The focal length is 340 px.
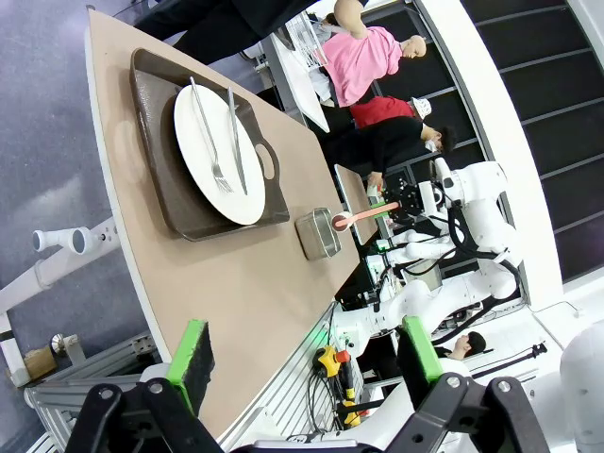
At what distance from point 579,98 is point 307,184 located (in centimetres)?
493.9

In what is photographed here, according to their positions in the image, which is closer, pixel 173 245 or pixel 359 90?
pixel 173 245

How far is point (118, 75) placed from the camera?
0.38m

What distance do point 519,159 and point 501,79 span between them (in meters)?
1.15

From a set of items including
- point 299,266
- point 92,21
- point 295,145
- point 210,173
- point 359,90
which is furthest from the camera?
point 359,90

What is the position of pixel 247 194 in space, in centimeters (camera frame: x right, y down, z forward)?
(-9.6, -6.5, 60.4)

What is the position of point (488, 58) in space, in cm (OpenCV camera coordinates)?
(257.7, -239.3, 381.2)

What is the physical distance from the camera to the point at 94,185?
1.25 meters

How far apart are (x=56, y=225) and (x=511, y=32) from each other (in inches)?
210.76

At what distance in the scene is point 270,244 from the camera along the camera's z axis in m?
0.66

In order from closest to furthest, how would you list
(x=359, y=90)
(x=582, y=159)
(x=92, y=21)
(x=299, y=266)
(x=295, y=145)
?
(x=92, y=21)
(x=299, y=266)
(x=295, y=145)
(x=359, y=90)
(x=582, y=159)

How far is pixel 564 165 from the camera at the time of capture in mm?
3814

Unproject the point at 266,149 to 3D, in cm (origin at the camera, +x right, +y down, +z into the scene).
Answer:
(-8.4, -19.9, 81.5)

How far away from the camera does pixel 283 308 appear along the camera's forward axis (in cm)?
62.6

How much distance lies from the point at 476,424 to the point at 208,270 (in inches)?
16.05

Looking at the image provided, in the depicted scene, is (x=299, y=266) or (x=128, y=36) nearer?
(x=128, y=36)

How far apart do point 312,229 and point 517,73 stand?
15.411ft

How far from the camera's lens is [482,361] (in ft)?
12.31

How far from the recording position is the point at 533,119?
3815 mm

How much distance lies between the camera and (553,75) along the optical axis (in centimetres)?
352.2

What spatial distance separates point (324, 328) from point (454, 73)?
14.389 ft

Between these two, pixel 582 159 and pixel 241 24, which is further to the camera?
pixel 582 159

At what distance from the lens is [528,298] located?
4420mm
